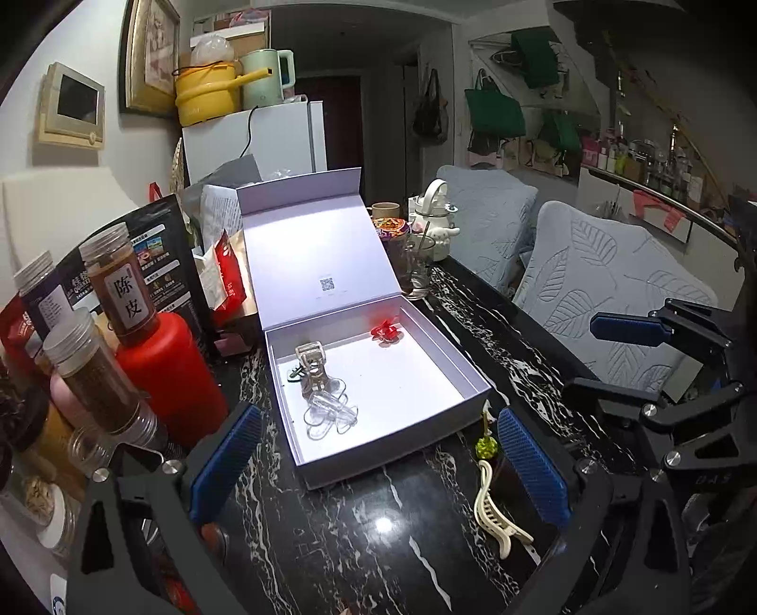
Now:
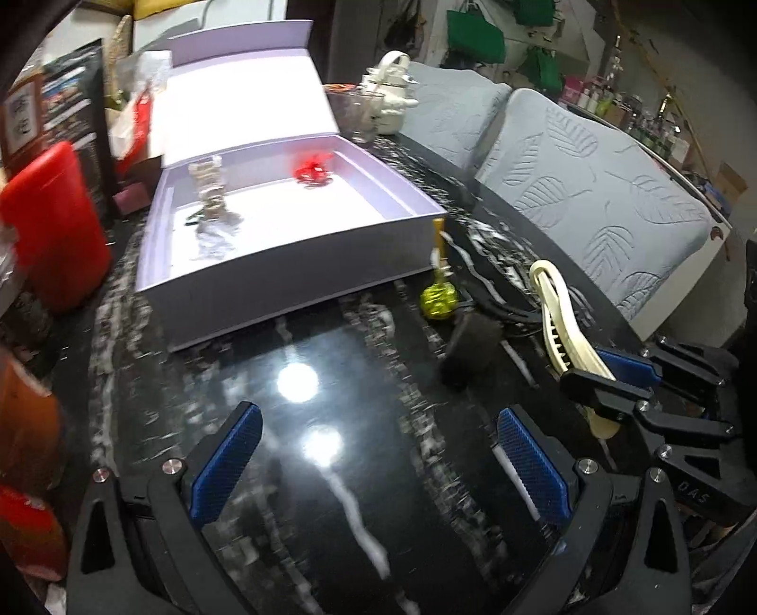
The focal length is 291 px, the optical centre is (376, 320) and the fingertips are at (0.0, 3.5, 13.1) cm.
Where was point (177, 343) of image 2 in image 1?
[312, 484]
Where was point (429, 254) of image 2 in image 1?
[481, 408]
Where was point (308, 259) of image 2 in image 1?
[404, 436]
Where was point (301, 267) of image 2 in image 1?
[399, 440]
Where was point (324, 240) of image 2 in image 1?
[414, 426]
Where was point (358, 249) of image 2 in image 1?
[434, 424]
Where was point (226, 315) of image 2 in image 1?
[349, 469]
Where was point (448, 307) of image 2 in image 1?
[492, 454]
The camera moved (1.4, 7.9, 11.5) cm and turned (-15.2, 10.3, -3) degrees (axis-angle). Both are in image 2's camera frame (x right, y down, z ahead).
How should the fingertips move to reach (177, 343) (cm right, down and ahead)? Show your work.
In image 1: (312, 484)
Lens distortion: too large to triangulate
Depth by eye ≈ 16.4 cm
Right of the camera ≈ -13.6 cm
Down from the camera ≈ 1.6 cm
From the fingertips = (right, down, depth) - fingertips = (-13.6, 1.6, 16.4) - (0.0, 3.5, 13.1) = (-13.6, -1.9, 3.3) cm
Would the fingertips close on that exact spot? no
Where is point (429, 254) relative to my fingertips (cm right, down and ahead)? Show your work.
In image 1: (481, 408)
Lens distortion: too large to triangulate
Depth by eye ≈ 23.7 cm
Right of the camera ≈ 4.4 cm
Down from the camera ≈ -5.5 cm
From the fingertips = (right, down, depth) - fingertips = (4.4, -5.5, 23.7) - (0.0, 3.5, 13.1) = (4.4, -9.0, 10.6) cm
Would the fingertips close on that exact spot? no
